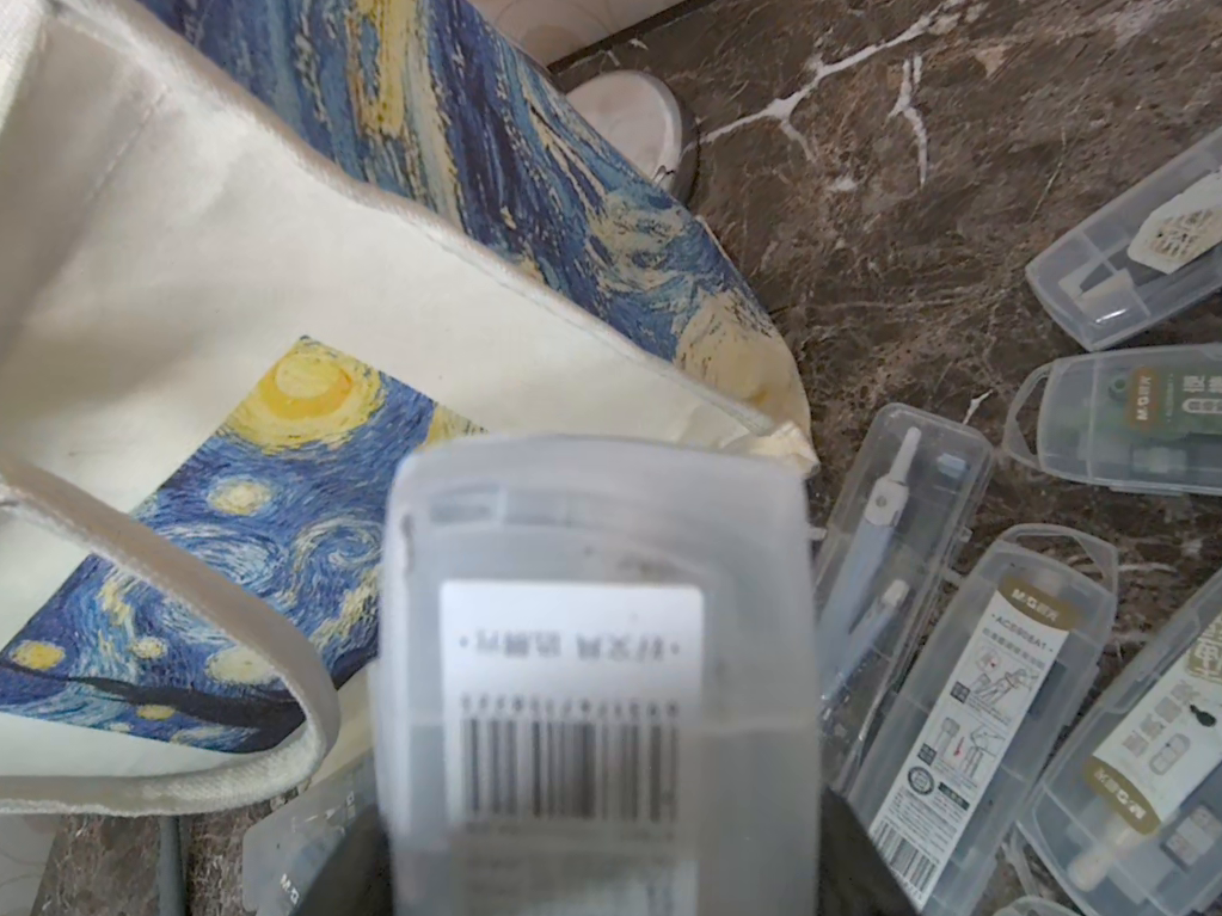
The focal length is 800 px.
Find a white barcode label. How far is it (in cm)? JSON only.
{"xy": [576, 663], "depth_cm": 7.3}
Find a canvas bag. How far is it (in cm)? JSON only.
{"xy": [218, 229], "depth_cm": 18.0}
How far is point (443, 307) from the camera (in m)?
0.221
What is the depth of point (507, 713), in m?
0.074
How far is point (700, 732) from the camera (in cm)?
7.3
